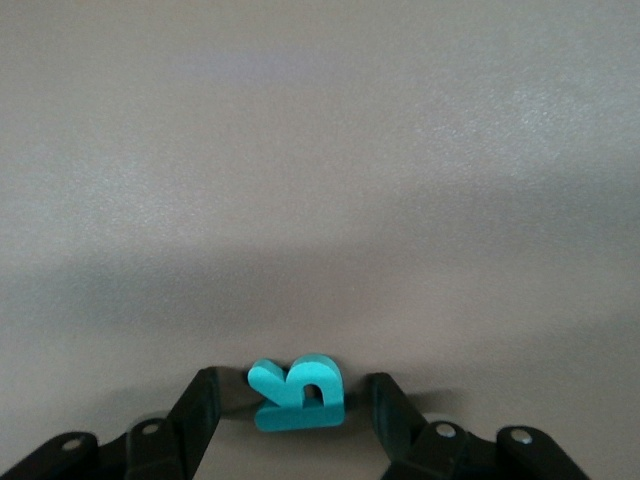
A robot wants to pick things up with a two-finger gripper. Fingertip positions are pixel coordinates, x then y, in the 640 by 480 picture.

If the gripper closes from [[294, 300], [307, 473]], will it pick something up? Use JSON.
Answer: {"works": true}

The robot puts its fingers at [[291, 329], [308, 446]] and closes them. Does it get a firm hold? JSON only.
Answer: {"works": true}

